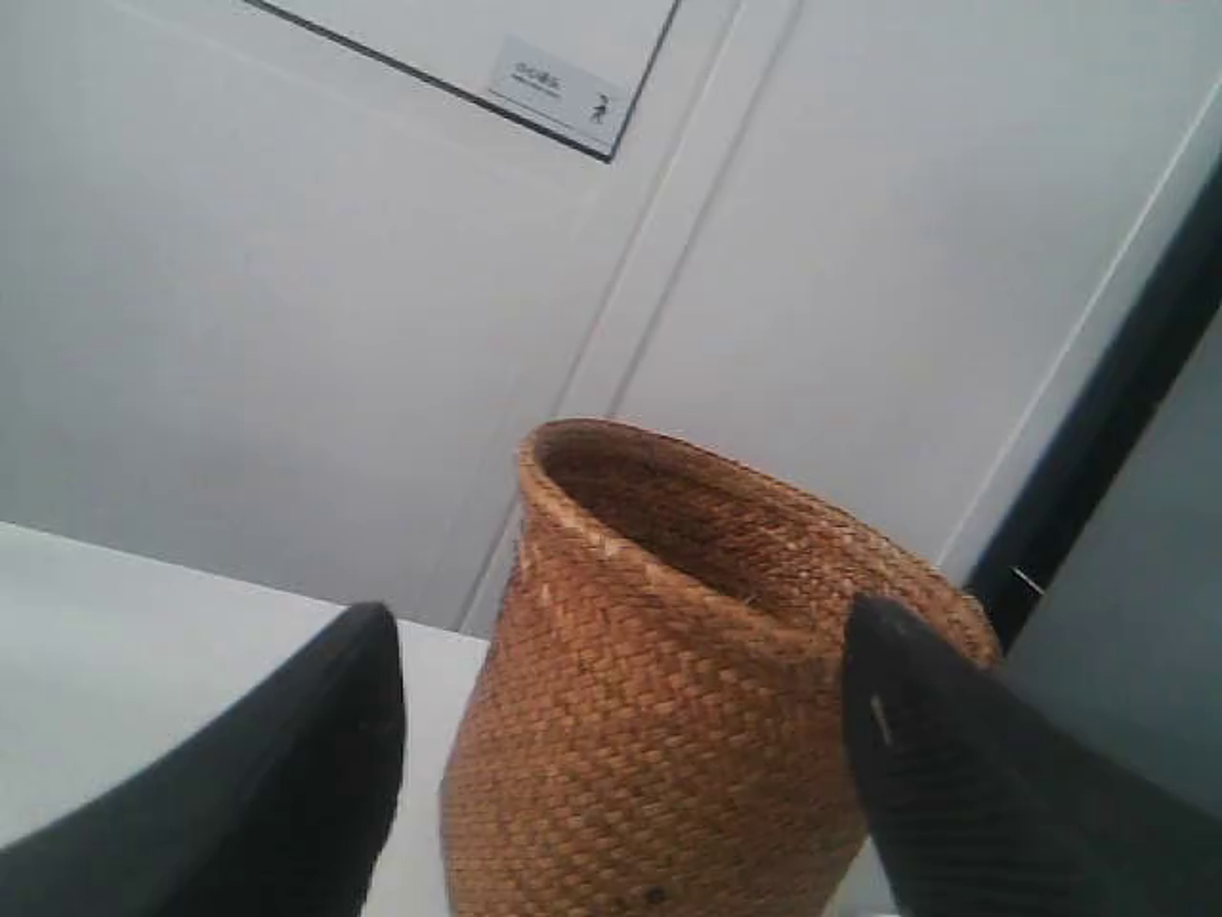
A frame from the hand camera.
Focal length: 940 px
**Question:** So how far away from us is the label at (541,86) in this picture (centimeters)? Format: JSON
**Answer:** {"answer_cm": 88.2}

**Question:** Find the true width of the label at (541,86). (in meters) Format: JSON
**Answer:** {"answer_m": 0.062}

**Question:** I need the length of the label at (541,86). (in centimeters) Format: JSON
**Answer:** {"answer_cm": 13.0}

